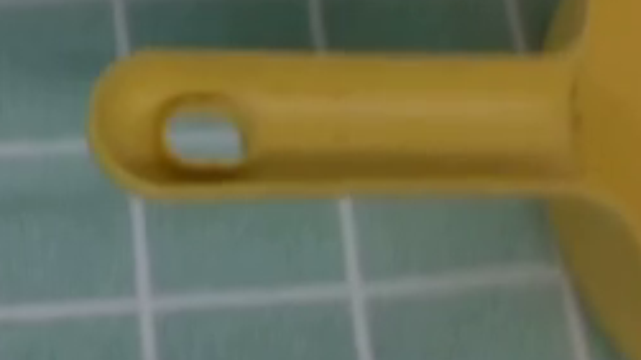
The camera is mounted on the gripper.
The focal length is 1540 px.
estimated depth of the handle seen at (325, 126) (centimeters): 31.0
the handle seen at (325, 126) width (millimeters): 28
